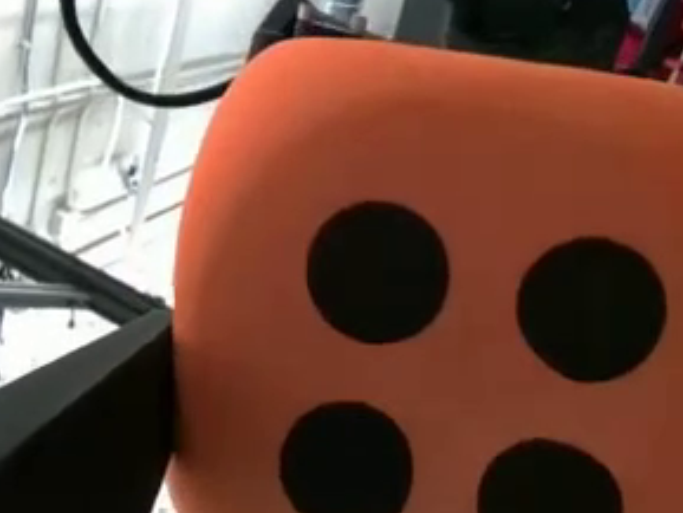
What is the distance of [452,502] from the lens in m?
0.09

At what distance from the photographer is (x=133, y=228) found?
11.596 ft

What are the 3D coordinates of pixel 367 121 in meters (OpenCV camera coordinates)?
(0.003, -0.016, 0.088)

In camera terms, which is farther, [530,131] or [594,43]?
[594,43]

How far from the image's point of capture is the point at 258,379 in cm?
9.5

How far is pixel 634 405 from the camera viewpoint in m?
0.09

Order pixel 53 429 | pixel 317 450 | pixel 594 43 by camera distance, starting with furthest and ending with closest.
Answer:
pixel 594 43, pixel 317 450, pixel 53 429

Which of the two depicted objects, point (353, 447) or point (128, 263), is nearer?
point (353, 447)

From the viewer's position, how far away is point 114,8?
2.91 metres

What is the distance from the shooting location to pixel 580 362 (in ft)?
0.29

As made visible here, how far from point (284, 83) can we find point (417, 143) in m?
0.02

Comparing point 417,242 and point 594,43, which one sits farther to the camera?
point 594,43

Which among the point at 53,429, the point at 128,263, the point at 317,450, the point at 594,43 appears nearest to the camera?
the point at 53,429

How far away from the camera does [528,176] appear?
86mm

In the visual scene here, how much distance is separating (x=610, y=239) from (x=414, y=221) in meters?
0.02

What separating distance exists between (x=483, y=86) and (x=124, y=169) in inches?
136.87

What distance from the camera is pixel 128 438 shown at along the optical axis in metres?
0.09

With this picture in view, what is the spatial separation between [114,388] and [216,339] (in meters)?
0.01

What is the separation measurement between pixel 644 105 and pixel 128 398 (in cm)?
6.8

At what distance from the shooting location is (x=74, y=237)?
333.6 cm

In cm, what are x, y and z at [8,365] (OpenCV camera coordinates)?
(-131.1, 42.3, 311.7)

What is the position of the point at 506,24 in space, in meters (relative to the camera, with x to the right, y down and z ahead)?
(0.045, -0.063, 0.202)
